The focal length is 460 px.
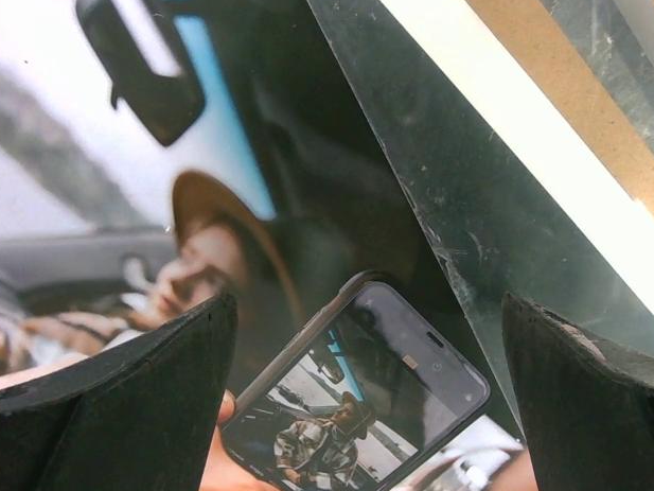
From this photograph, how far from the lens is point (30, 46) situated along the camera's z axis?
0.161 m

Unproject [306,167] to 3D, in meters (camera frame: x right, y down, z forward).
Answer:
(-0.006, -0.026, 0.152)

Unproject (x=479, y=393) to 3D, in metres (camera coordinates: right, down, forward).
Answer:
(0.056, 0.055, 0.163)

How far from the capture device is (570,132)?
129mm

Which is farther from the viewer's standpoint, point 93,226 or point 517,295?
point 93,226

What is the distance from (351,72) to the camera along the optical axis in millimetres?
140

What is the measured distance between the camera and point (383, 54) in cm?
13.6

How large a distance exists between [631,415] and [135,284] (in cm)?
16.9

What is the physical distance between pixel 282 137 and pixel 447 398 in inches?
4.36

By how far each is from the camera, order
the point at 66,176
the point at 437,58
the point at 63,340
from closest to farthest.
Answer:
the point at 437,58 → the point at 66,176 → the point at 63,340

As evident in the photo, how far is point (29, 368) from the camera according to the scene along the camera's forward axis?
0.212 m

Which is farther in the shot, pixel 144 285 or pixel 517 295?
pixel 144 285

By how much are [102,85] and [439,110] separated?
0.112 m

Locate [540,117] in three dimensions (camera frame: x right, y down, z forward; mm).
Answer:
(63, -38, 130)

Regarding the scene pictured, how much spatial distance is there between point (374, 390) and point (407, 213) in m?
0.071

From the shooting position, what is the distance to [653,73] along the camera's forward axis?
121 millimetres

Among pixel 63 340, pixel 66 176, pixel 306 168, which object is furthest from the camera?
pixel 63 340

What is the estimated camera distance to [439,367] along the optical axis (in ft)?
0.537

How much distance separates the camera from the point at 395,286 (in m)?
0.158

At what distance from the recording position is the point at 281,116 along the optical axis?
0.148 m

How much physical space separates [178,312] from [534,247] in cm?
13.3

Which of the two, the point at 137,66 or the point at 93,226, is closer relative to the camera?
the point at 137,66
